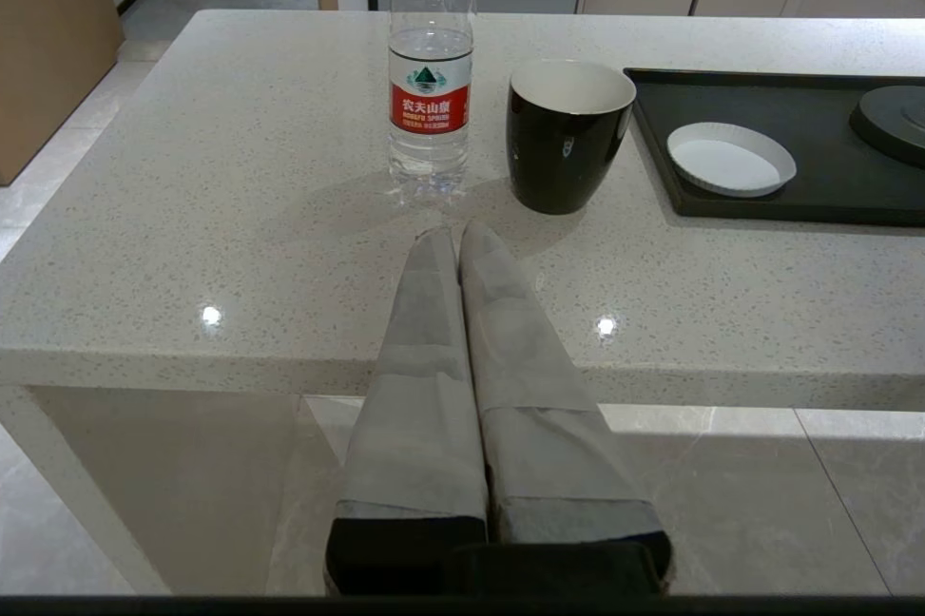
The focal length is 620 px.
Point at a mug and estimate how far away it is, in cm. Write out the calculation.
Position in the image: (569, 94)
Opposite edges: (562, 213), (574, 60)
Apparent size = √((574 - 562)² + (213 - 60)²) = 153 px
True size ≈ 11.9 cm
Depth = focal length · true size / apparent size = 620 · 11.9 / 153 = 48.2 cm
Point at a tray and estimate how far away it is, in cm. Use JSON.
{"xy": [852, 186], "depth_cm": 51.7}
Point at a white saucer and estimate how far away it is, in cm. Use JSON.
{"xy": [729, 158], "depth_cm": 53.7}
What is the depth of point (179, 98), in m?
0.627
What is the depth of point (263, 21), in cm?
79.4
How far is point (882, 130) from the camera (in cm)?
55.1
